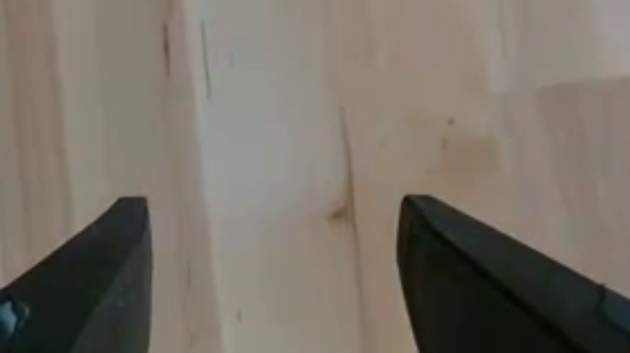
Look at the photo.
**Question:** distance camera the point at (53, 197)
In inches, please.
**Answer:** The point at (53, 197) sits about 9.2 inches away.

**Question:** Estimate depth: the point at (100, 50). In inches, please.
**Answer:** 9.3 inches from the camera.

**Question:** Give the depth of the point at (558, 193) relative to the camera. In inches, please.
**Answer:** Looks like 9.1 inches.

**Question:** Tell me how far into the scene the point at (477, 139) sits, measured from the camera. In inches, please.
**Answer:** Close to 9.1 inches.

